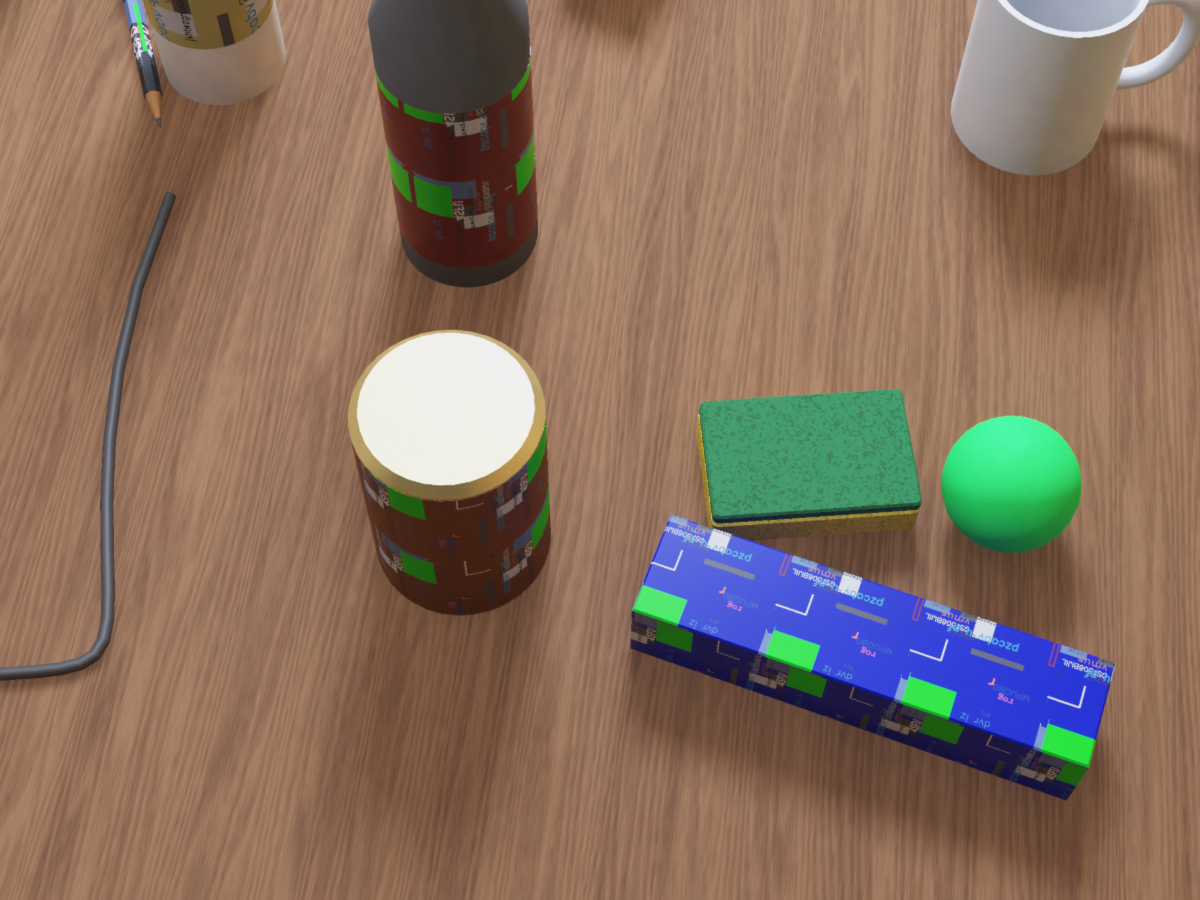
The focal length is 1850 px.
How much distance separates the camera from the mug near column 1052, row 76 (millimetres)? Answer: It's 821 millimetres away.
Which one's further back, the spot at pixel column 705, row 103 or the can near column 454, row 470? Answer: Probably the spot at pixel column 705, row 103.
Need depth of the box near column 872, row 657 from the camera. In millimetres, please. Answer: The box near column 872, row 657 sits about 717 millimetres away.
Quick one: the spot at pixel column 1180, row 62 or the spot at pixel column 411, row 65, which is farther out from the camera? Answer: The spot at pixel column 1180, row 62 is more distant.
